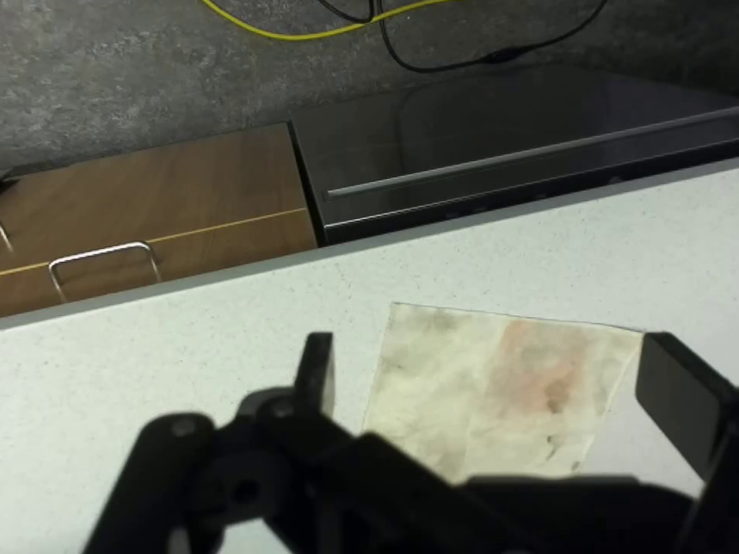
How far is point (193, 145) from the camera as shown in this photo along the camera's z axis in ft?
3.984

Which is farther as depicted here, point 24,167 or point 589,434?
point 24,167

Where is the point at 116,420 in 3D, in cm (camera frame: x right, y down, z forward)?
(-25.1, 14.3, 56.4)

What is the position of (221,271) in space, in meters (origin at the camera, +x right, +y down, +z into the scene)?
(-0.141, -0.005, 0.541)

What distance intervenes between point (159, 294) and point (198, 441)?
44.4 centimetres

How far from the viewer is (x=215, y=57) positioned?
126.9 cm

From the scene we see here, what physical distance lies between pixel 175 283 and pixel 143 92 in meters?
0.918

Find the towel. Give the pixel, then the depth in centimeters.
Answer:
[480, 385], 61.8 centimeters

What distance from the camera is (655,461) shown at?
2.340 ft

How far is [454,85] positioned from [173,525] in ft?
4.157

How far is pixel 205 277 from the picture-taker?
53.2cm

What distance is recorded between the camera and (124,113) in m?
1.293

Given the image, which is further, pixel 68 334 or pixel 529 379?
pixel 529 379

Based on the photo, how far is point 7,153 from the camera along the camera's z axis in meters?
1.294

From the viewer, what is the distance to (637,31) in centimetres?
137.9

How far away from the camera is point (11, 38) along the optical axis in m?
1.201

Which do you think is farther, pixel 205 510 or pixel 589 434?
pixel 589 434

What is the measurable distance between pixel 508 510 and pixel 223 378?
0.508 m
